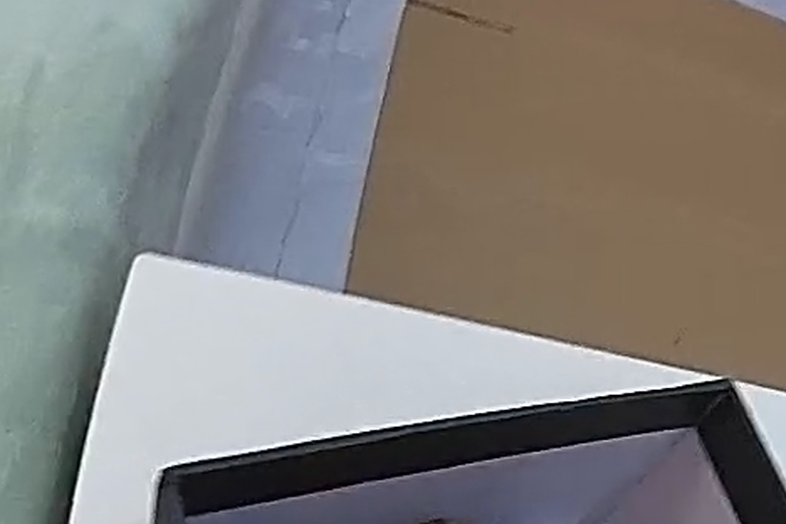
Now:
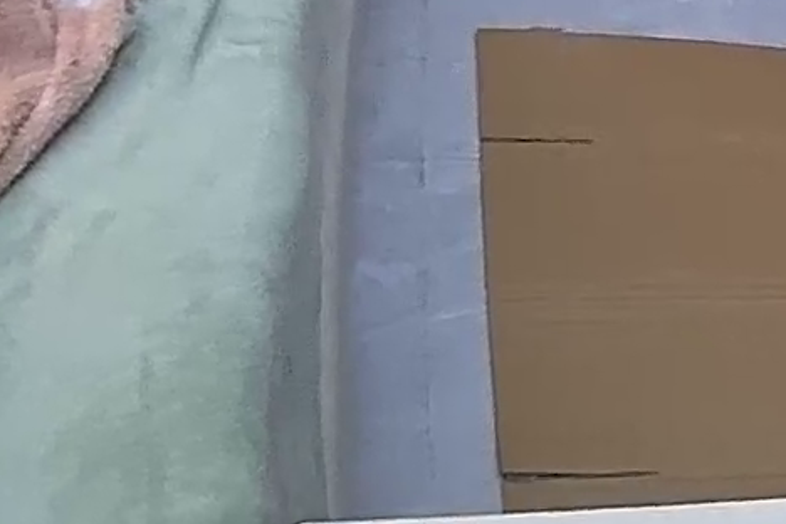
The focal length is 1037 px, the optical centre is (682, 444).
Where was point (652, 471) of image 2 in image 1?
hidden
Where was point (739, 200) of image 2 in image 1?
[643, 126]
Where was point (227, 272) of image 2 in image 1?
[141, 7]
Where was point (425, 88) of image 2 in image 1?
out of view
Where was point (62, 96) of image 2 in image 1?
out of view
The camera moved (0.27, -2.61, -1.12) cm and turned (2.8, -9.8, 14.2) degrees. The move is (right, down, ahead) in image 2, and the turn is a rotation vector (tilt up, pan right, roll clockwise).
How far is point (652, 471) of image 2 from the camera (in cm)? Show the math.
In image 1: hidden, so can't triangulate
Depth ~ 84.3 cm
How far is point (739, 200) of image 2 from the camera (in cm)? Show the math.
In image 1: (643, 126)
Lens distortion: too large to triangulate
Depth ~ 108.7 cm
